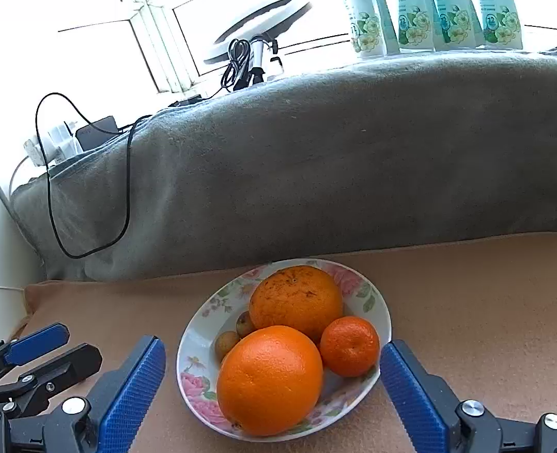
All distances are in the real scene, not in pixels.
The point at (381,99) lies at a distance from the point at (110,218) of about 12.6 in.
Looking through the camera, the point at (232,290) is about 12.1 in away.
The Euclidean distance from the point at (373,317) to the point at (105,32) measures 40.8 in.
